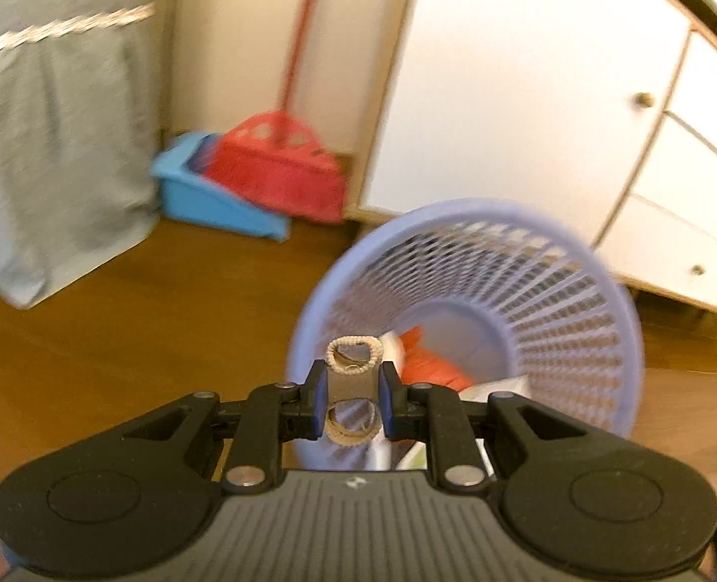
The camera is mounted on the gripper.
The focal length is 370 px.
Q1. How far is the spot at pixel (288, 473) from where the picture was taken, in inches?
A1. 2.5 inches.

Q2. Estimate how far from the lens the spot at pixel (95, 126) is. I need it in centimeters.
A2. 37.3 centimeters.

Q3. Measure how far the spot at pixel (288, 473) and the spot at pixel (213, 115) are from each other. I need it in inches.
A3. 30.7 inches.

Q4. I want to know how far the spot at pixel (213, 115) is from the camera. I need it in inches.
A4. 26.5 inches.

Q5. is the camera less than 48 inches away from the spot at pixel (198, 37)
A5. Yep.

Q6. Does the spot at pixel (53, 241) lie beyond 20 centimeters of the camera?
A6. Yep.

